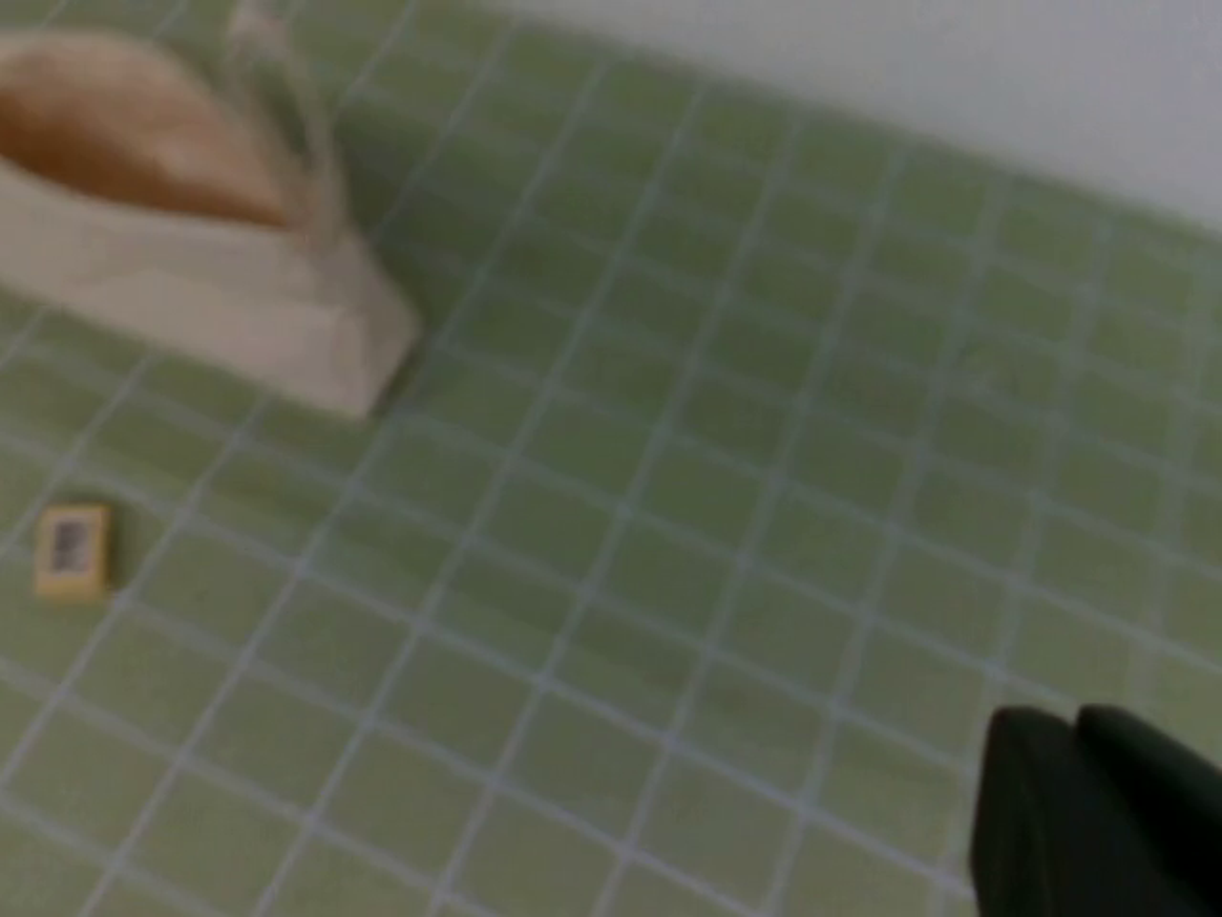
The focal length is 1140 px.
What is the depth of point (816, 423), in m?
0.467
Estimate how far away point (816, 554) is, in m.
0.439
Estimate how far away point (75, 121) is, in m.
0.458
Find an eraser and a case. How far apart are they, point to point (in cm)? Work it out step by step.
Eraser: at (75, 551), depth ≈ 41.2 cm
Case: at (193, 287), depth ≈ 41.6 cm
Gap across the image ≈ 10.3 cm
Depth gap = 41.6 - 41.2 = 0.4 cm
Straight-line distance = √(gap across the image² + depth gap²) = √(10.3² + 0.4²) = 10.3 cm
